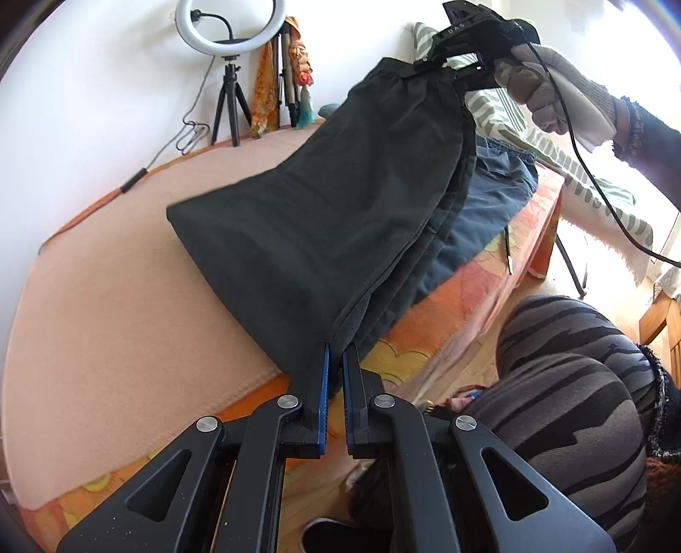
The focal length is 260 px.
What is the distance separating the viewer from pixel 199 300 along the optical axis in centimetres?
18.3

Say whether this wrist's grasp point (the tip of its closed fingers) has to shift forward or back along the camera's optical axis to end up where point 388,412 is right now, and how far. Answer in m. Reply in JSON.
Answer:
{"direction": "back", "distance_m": 0.059}

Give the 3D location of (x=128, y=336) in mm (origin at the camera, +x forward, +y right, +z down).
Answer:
(157, -165, 43)

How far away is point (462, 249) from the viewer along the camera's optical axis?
20.1 cm

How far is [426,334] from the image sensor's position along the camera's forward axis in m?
0.16

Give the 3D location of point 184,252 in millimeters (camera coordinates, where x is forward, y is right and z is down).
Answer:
(226, -149, -29)

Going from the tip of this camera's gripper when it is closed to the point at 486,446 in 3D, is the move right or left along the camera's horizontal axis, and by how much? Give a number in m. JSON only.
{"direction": "right", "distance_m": 0.043}

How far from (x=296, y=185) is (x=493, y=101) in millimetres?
813

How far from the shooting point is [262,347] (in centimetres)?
15.3

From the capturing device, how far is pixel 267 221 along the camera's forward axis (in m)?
0.21

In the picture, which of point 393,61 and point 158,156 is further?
point 158,156

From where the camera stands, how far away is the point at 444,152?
18.6 centimetres

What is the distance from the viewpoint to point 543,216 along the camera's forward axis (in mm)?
287

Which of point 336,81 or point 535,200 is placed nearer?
point 535,200

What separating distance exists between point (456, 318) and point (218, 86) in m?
0.67

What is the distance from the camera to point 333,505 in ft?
1.08

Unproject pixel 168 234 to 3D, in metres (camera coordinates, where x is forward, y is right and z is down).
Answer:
(0.252, -0.192, -0.055)

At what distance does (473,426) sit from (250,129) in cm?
70.8

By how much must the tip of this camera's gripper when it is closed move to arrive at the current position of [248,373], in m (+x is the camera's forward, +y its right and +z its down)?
(0.013, -0.051, 0.020)

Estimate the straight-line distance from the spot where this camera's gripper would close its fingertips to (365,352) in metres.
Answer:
0.02

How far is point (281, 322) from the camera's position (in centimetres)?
15.3

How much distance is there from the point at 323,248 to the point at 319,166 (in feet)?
0.35

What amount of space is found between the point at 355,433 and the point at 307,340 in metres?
0.08

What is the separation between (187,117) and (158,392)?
0.61 meters

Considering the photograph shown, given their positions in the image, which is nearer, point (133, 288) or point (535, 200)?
point (133, 288)

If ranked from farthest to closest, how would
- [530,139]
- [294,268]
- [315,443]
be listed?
[530,139]
[294,268]
[315,443]

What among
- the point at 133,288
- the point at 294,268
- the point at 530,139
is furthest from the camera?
the point at 530,139
